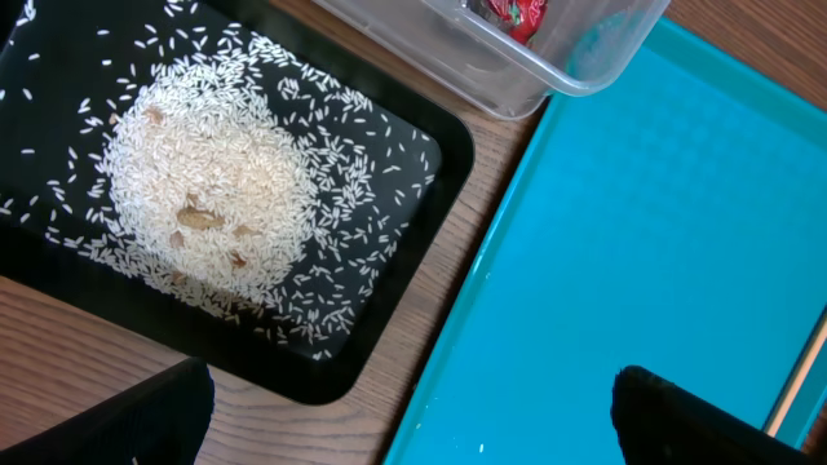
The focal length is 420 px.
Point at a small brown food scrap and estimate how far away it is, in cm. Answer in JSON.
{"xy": [197, 218], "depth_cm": 25.2}
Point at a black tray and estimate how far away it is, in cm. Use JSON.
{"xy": [39, 264], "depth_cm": 23.6}
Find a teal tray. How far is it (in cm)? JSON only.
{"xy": [650, 266], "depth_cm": 30.1}
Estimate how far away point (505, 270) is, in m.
0.29
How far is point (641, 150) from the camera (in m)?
0.29
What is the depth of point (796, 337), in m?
0.33
